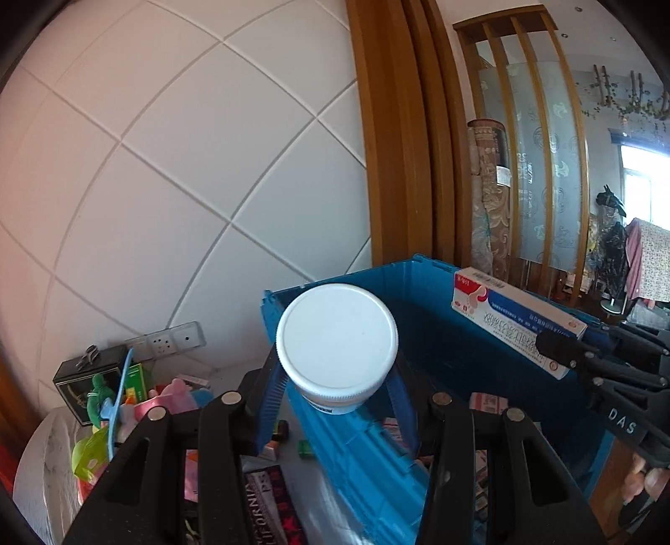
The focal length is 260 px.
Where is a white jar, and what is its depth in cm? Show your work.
Position in the image: (336, 333)
Endpoints: (293, 300), (379, 386)
Size in pixels = sqrt((379 - 293)^2 + (386 - 300)^2) = 122 px
Physical size: about 4.4 cm
Distance = focal length * physical size / size in pixels = 260 * 4.4 / 122 = 9.4 cm
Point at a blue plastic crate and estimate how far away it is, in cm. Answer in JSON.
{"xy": [382, 485], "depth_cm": 14.6}
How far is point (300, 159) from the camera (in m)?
0.68
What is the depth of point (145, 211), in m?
0.51
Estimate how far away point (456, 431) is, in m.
0.06
